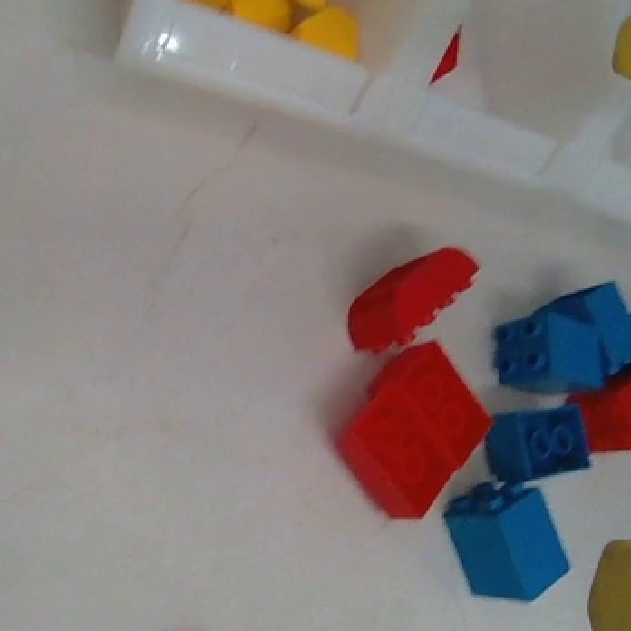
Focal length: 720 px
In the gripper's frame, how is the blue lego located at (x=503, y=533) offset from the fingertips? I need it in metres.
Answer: Measured from the fingertips in the gripper's own frame, the blue lego located at (x=503, y=533) lies 0.114 metres to the right, 0.136 metres down and 0.157 metres forward.
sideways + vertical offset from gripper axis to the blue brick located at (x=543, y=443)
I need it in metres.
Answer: Move the gripper 0.149 metres to the right and 0.127 metres down.
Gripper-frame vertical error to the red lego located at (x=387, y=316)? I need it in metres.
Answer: The up/down move of the end effector in its own frame that lines it up with the red lego located at (x=387, y=316) is 0.057 metres down.
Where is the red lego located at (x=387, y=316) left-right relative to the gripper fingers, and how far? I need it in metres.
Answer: 0.067 metres to the right, more or less.
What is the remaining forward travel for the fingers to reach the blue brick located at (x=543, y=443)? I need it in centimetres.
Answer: I'd say 20.8 centimetres.
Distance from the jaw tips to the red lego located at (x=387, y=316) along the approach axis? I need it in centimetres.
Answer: 20.0 centimetres.
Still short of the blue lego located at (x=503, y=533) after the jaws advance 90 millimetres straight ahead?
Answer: yep
